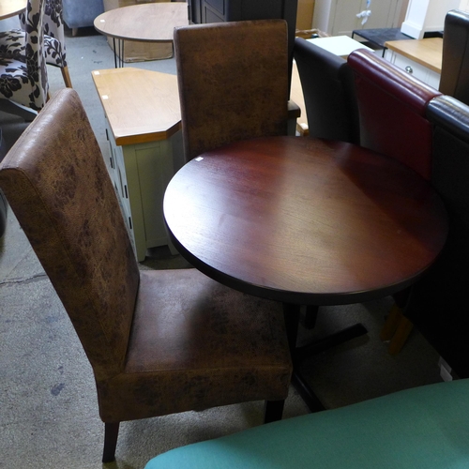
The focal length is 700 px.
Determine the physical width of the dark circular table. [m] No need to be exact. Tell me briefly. About 0.8 m across.
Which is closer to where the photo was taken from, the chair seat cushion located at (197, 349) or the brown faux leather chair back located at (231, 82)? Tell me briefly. The chair seat cushion is nearer the lens.
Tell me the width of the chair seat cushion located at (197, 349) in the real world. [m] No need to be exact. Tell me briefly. Around 0.4 m across.
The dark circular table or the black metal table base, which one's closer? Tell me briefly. Should be the dark circular table.
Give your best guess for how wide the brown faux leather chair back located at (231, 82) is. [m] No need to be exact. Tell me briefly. Around 0.4 m, I'd say.
